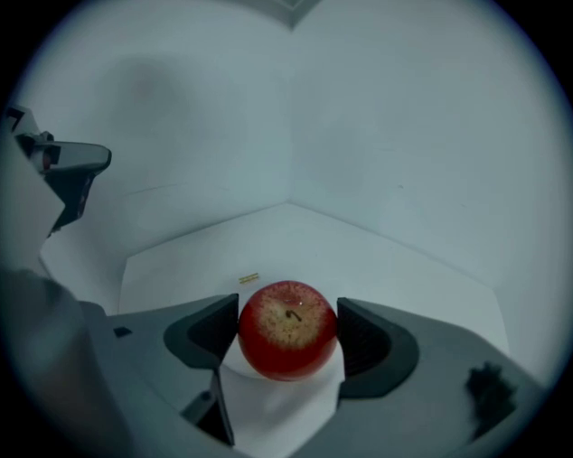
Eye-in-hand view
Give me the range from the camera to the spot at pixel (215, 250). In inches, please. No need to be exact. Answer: Close to 12 inches.
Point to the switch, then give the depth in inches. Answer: The camera can't see the switch from here.
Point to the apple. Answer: (287, 328)
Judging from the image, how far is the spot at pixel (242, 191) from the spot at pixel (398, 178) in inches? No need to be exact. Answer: Roughly 19 inches in a straight line.
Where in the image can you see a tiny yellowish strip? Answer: (248, 278)
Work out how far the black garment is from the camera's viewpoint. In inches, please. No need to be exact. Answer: No black garment in view, so I can't say.
